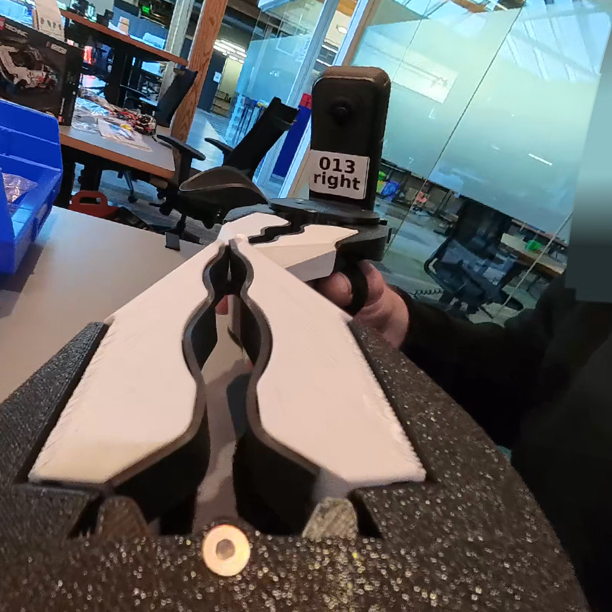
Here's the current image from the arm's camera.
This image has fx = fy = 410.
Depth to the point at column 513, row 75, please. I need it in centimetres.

288.3

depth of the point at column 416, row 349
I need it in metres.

0.353

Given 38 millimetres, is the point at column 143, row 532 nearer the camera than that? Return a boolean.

false

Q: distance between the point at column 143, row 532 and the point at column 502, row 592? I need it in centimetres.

4.6

